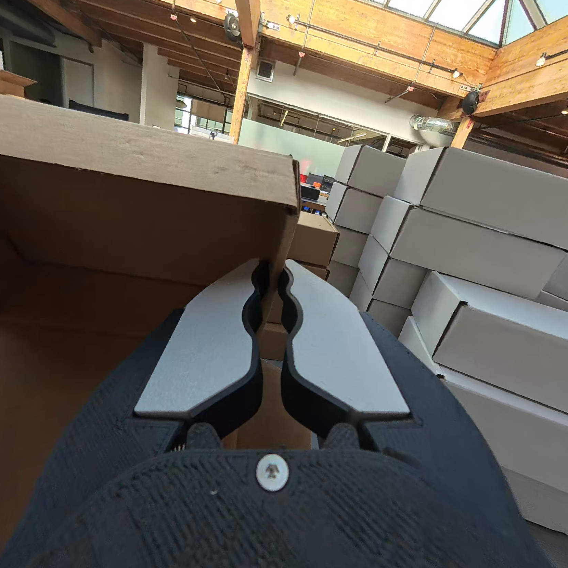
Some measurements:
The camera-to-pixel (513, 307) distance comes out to 23.7 cm.
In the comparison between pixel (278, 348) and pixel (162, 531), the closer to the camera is pixel (162, 531).
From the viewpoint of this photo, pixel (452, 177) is 25.1 cm away.
